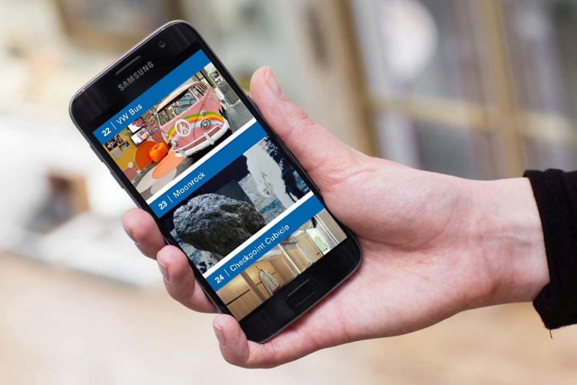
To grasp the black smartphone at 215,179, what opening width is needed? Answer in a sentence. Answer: I'd put it at 2.6 inches.
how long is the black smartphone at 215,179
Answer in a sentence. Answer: I'd guess 5.5 inches.
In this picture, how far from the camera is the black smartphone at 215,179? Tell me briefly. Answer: Approximately 18.6 inches.
